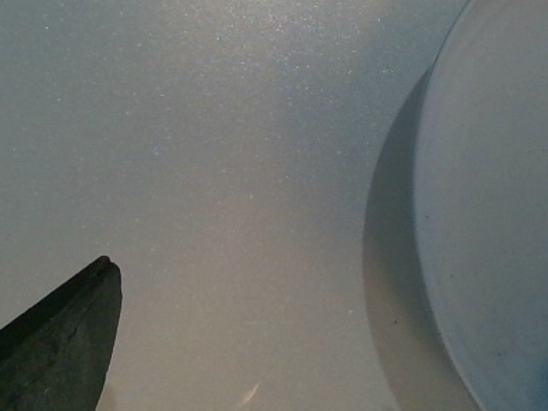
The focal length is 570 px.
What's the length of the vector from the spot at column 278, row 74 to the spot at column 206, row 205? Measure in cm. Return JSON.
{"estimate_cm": 5.1}
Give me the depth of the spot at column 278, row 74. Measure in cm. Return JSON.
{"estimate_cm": 19.1}
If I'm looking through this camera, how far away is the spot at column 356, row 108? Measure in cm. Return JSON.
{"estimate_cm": 19.1}
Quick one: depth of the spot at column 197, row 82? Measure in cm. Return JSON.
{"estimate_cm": 18.8}
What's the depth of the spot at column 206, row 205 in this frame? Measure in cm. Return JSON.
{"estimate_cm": 18.5}
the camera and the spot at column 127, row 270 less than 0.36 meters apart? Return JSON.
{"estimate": true}
